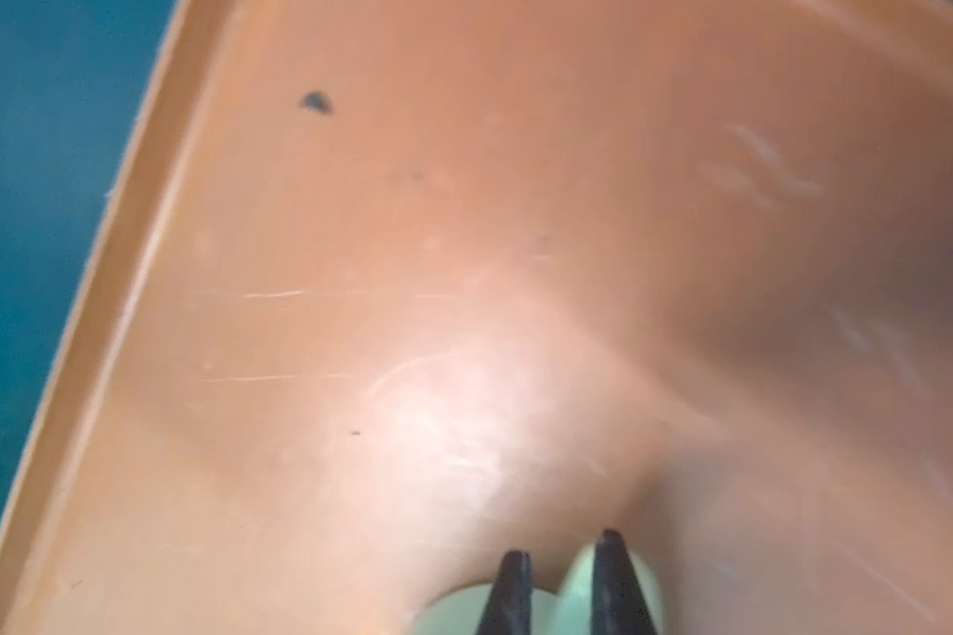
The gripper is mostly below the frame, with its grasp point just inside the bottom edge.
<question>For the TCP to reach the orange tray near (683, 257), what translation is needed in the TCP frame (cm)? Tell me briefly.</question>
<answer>Go 3.5 cm right, 3.3 cm up and 5.5 cm forward.</answer>
